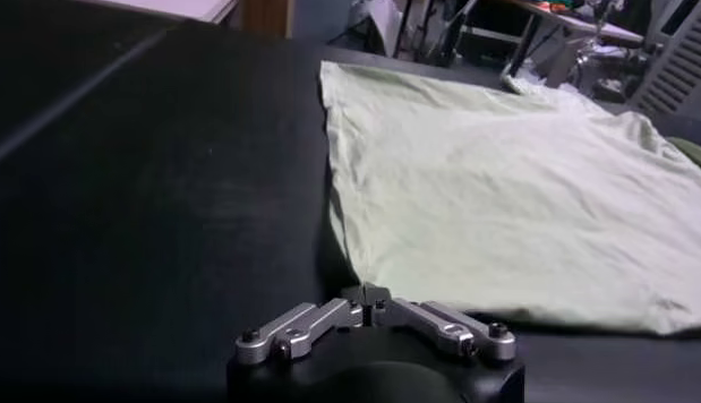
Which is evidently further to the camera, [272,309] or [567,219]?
[567,219]

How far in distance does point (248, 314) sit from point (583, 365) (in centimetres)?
20.9

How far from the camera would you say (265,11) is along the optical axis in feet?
3.47

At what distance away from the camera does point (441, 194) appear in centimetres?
33.8

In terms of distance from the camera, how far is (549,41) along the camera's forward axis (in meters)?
3.05

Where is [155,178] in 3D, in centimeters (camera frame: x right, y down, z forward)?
(-15.0, -1.8, 28.5)

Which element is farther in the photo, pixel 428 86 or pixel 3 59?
pixel 428 86

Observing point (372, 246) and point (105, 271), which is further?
point (372, 246)

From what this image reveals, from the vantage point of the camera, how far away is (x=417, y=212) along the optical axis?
12.27 inches

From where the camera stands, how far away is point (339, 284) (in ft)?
0.80

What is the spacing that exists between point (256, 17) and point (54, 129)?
0.93m

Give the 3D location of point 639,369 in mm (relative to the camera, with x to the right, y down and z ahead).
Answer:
(186, 108, 238)

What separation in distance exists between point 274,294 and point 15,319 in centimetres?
12.9

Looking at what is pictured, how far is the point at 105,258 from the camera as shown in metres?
0.22

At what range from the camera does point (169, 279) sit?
21.9 centimetres

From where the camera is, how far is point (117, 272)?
21.5 cm

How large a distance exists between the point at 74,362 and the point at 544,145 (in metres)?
0.50
